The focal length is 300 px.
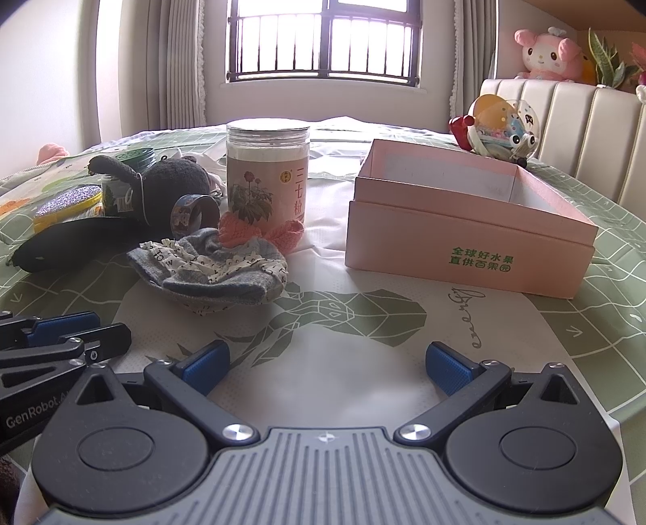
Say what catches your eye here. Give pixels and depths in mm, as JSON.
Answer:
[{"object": "tall jar", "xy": [266, 173], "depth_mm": 228}]

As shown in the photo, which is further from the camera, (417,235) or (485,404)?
(417,235)

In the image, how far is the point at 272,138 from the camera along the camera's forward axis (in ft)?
0.702

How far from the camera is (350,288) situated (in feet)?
0.659

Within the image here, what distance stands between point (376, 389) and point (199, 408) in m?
0.093

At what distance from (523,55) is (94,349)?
1726mm

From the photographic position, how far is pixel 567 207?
0.660 feet

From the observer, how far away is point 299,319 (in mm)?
175

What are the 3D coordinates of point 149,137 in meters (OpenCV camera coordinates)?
(-0.736, -0.558, 0.987)

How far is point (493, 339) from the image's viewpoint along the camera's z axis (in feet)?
0.527

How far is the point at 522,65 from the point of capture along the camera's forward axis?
0.979 m

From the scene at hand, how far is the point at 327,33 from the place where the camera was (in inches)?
65.42

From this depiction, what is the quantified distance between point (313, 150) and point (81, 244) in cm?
48.5

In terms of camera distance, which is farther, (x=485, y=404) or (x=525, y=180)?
(x=525, y=180)

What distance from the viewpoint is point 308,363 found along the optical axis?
0.481 feet

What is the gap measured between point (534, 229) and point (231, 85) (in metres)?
2.260

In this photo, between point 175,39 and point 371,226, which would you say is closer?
point 371,226

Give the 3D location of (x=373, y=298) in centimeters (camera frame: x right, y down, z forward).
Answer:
(2.9, 1.6, 19.3)
